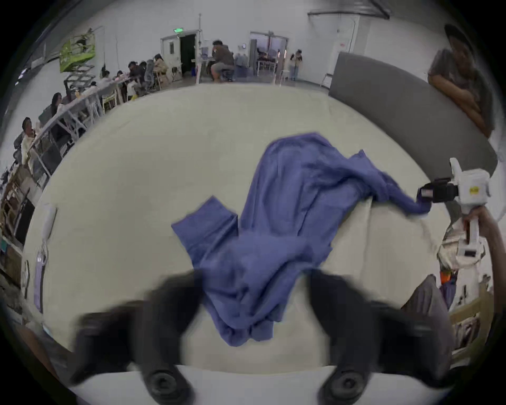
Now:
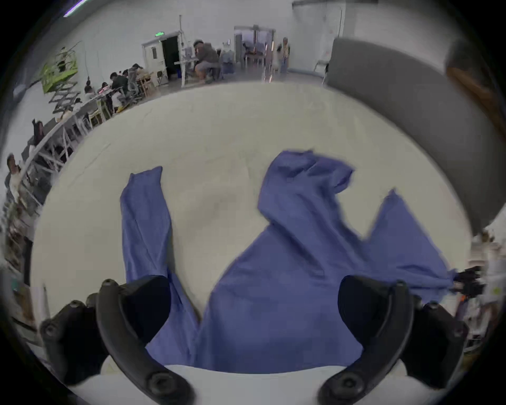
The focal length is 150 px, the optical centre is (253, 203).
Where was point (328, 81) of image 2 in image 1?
[331, 91]
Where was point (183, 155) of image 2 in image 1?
[221, 119]
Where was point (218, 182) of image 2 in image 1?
[247, 132]
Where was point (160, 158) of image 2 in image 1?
[202, 119]
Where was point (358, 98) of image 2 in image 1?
[354, 106]
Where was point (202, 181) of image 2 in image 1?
[236, 131]
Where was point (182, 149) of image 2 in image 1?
[219, 116]
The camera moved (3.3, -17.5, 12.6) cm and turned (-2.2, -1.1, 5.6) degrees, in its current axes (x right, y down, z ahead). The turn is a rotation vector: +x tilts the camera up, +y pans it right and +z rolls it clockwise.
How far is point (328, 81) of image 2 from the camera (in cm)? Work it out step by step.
In image 1: (331, 91)
Lens distortion: too large to triangulate
Depth by eye ≈ 86.4 cm
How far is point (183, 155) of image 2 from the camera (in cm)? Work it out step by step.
In image 1: (221, 119)
Lens distortion: too large to triangulate
Depth by eye ≈ 30.9 cm
